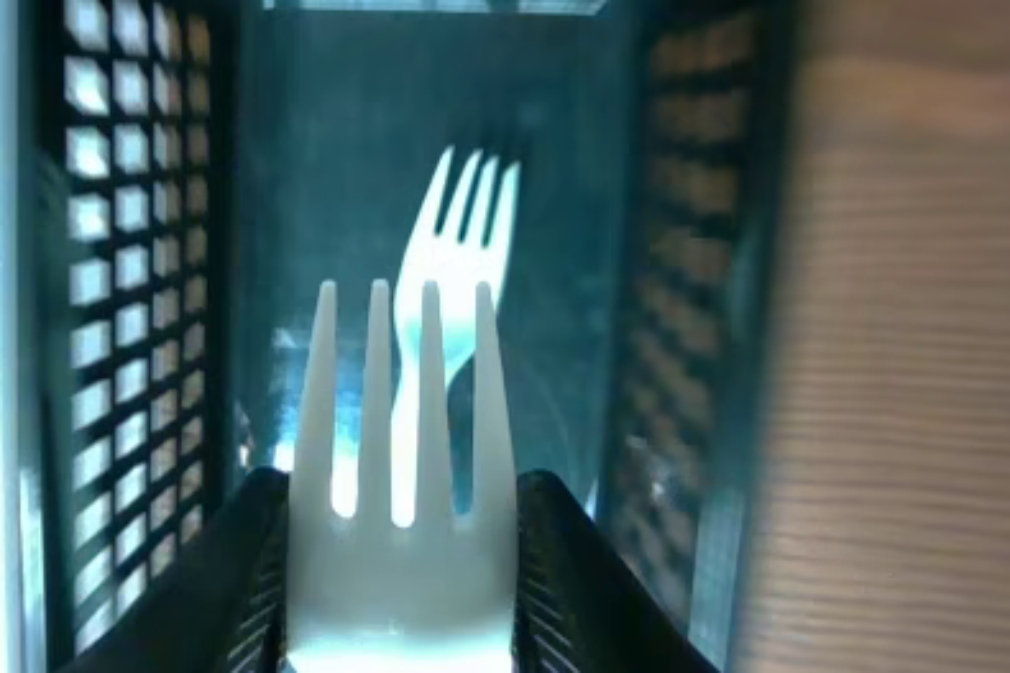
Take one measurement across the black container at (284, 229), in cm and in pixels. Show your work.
Physical size ≈ 12.3 cm
Endpoints: (19, 229), (776, 229)
Size in the image = 776 - 19 = 757 px
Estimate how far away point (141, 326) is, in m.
0.175
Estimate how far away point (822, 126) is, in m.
0.197
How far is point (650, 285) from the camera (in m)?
0.193
